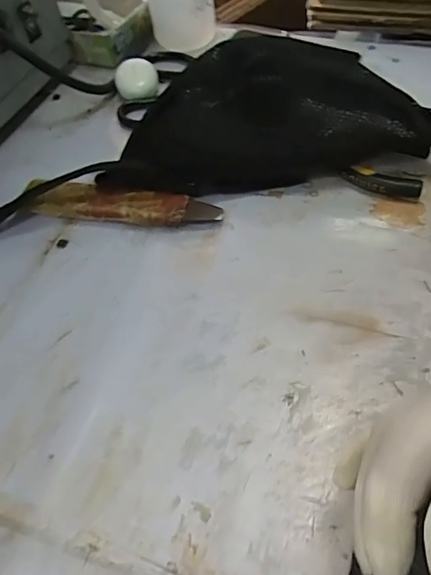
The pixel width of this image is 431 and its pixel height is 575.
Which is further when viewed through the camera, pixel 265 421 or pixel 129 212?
pixel 129 212

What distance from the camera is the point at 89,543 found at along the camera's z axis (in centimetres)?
28.5

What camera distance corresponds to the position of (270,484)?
0.29 metres

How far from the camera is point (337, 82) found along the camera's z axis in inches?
15.61

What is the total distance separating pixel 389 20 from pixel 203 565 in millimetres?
577

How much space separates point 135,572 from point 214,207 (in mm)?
267

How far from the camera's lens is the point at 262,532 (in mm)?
277

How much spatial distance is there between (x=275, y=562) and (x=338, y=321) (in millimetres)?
157

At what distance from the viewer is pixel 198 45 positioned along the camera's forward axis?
0.59 m

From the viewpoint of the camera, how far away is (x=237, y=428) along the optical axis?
311 mm

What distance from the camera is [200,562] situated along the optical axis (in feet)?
0.90

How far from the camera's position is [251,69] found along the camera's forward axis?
1.323ft

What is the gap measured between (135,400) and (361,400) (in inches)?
5.87

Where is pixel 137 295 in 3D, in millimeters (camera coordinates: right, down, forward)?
(-61, 5, 380)

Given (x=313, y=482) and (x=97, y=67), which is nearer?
(x=313, y=482)

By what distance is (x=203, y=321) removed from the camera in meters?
0.36

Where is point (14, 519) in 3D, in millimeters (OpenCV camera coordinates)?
(-117, 135, 297)

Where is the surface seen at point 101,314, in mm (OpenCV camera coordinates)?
(-87, 20, 375)

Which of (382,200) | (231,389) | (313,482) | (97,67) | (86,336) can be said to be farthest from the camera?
(97,67)

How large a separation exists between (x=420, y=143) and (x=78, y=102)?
374 mm

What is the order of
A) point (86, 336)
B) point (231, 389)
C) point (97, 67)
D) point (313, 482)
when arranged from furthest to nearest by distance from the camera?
point (97, 67) → point (86, 336) → point (231, 389) → point (313, 482)

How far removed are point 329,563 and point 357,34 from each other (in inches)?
21.63

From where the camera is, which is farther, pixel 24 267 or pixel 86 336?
pixel 24 267
